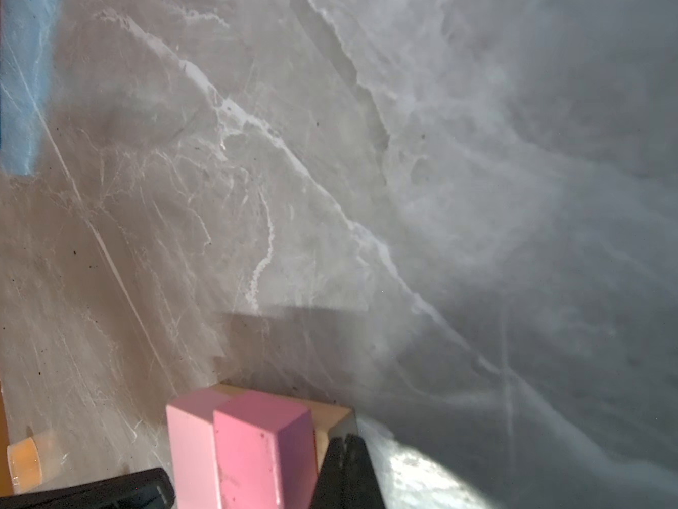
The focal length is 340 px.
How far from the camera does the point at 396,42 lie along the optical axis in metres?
0.090

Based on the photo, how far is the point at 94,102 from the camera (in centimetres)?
20.5

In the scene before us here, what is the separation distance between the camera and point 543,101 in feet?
0.234

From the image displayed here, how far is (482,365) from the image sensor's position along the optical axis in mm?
83

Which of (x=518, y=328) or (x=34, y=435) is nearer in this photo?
(x=518, y=328)

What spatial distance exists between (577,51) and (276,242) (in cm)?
9.6

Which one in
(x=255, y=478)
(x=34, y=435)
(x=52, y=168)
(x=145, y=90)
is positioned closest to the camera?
(x=255, y=478)

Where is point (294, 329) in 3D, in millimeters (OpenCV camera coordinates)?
(-16, 25, 122)

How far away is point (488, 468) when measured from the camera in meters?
0.085

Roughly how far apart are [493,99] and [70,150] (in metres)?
0.270

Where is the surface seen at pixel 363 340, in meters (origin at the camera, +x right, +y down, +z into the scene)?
(0.007, 0.025, 0.104)

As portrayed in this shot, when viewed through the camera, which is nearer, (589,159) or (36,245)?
(589,159)

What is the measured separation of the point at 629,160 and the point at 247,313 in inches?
4.88

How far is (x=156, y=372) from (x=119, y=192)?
0.318 ft

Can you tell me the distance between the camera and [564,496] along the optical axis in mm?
75

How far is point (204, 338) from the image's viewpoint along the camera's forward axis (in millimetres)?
157

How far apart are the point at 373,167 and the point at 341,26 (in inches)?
1.56

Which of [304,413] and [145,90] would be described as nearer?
[304,413]

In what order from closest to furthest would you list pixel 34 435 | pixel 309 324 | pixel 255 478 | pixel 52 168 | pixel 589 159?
pixel 589 159 < pixel 255 478 < pixel 309 324 < pixel 52 168 < pixel 34 435

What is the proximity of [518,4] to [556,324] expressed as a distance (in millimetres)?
65

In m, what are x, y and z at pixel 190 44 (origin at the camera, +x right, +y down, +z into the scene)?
(-0.061, -0.081, 0.144)

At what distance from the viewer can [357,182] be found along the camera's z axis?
0.331 feet

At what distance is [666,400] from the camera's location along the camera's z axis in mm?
63
